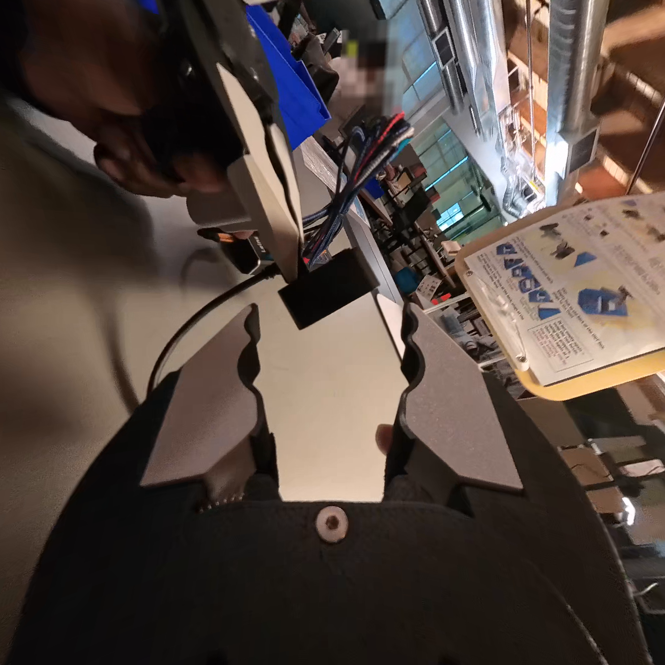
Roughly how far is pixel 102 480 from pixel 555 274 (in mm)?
638

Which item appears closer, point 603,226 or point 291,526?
point 291,526

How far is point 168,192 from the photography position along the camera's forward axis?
7.41 inches

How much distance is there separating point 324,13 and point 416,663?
587.2cm

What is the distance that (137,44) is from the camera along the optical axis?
0.130 meters

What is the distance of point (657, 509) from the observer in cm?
412.3

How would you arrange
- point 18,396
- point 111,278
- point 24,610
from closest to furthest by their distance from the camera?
point 24,610, point 18,396, point 111,278

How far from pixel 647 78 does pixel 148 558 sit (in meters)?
4.462

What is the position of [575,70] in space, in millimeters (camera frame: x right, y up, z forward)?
(2296, 2482, 2640)

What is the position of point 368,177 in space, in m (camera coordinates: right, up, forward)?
(0.022, 0.098, 0.177)

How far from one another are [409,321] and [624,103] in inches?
224.44

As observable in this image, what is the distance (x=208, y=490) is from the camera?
62mm

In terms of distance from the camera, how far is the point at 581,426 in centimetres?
144.8

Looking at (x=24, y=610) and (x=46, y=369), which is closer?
(x=24, y=610)

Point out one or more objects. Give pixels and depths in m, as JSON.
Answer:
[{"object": "stand", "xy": [575, 287], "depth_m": 0.477}, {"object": "hub", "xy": [324, 287], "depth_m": 0.147}]

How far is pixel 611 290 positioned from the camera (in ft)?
1.495

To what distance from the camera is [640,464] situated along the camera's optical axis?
1.268m

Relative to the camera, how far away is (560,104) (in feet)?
9.947
